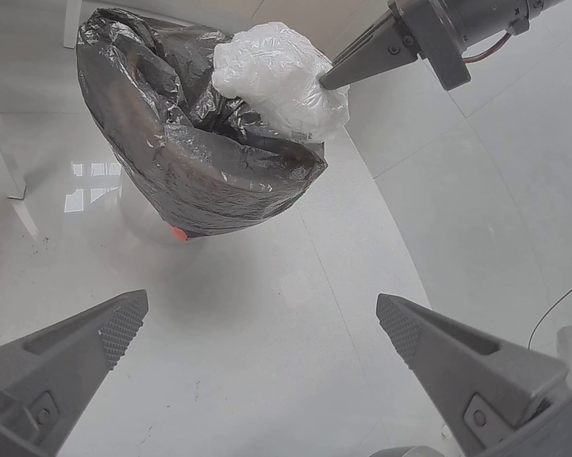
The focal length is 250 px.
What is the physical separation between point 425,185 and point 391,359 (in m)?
0.55

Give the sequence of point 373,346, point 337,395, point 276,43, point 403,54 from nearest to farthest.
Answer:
point 403,54, point 276,43, point 337,395, point 373,346

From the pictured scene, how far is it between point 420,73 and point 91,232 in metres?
1.00

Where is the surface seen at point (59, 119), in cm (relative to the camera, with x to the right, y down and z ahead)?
(-38.9, -16.8, 28.7)

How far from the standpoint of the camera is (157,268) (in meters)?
0.34

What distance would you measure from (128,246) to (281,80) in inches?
12.55

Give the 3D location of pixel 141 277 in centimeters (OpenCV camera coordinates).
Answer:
(-20.6, 7.9, 32.5)

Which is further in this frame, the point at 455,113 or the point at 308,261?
the point at 455,113

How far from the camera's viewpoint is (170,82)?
0.17 m

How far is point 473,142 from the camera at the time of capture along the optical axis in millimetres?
646

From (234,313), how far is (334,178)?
0.51m

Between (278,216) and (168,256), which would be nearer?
(168,256)

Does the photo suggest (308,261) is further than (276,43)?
Yes

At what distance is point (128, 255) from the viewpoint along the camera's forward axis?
0.32 metres

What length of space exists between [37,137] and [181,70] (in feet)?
0.98

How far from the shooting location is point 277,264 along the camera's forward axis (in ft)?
1.63

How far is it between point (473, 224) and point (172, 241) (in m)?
0.85

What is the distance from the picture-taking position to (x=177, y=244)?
0.38 metres

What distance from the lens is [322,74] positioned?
0.526 ft

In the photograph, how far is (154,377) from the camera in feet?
0.96

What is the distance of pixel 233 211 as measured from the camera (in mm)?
207

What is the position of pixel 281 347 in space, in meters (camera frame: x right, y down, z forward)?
(-0.004, 0.215, 0.434)

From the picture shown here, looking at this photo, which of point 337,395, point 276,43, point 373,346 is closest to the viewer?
point 276,43
